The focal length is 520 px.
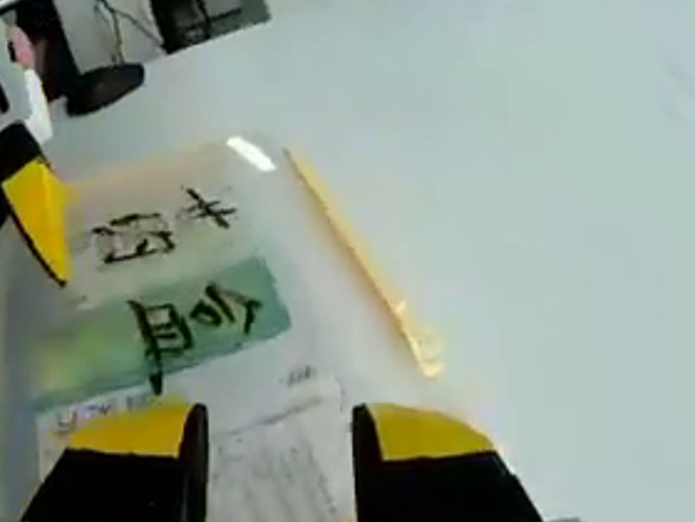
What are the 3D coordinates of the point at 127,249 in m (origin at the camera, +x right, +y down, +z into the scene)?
(-0.092, -0.003, 0.209)

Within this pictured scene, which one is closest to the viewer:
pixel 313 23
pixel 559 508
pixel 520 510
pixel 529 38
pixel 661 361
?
pixel 520 510

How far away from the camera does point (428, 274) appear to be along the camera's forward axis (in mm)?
306

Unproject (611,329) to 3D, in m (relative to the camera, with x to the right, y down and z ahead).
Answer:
(0.144, 0.041, 0.261)

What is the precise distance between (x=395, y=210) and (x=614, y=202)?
153 millimetres

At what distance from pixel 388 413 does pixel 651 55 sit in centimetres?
53.9

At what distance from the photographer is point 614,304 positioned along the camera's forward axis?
0.271 meters

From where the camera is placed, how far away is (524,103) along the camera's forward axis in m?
0.426

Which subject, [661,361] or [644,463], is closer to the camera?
[644,463]

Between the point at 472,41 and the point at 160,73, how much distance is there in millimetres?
368

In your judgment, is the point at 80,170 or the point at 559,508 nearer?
the point at 559,508

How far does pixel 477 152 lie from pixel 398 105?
99 mm

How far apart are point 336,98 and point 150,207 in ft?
0.936

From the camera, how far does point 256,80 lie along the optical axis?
518mm

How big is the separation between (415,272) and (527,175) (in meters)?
0.120

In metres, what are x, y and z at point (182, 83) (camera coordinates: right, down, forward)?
(-0.182, -0.195, 0.538)

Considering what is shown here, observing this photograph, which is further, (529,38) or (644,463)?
(529,38)

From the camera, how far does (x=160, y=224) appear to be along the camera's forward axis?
21.7cm

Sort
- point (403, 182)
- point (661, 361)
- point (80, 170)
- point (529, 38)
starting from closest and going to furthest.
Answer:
point (661, 361), point (403, 182), point (80, 170), point (529, 38)

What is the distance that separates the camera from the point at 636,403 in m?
0.228

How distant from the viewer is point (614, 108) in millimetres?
407

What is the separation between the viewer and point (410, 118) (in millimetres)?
428

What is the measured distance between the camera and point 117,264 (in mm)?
204
